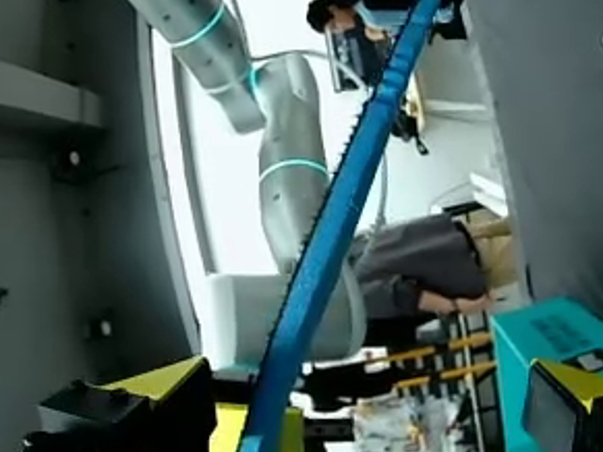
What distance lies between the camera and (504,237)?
1.693 metres

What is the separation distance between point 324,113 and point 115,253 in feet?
6.450

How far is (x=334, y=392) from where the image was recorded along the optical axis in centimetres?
247.3

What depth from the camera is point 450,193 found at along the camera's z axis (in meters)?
3.095

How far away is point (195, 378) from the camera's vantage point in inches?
4.00

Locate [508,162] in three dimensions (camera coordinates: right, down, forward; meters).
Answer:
(0.435, -0.132, 0.843)

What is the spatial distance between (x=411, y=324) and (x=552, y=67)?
6.593ft

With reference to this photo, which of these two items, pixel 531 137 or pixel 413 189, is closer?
pixel 531 137

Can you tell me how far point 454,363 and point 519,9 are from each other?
8.459 feet

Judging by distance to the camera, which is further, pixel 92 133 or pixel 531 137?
pixel 92 133

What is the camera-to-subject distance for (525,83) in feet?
2.093

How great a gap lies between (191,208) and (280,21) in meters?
1.653

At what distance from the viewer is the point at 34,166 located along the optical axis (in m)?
2.688

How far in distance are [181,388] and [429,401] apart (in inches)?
139.82

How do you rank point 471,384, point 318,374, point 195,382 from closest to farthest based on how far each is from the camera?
1. point 195,382
2. point 318,374
3. point 471,384

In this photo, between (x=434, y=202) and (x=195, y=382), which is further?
(x=434, y=202)

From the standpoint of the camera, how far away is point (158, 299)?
10.584 ft

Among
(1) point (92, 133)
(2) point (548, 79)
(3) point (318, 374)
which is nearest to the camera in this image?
(2) point (548, 79)

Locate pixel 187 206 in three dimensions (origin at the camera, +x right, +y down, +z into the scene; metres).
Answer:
(-0.857, -0.139, 3.208)

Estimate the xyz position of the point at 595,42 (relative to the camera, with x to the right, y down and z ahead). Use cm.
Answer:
(32.2, -20.5, 37.5)

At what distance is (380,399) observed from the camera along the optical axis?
11.021ft

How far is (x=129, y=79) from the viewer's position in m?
3.109

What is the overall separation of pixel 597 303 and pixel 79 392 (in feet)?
2.097
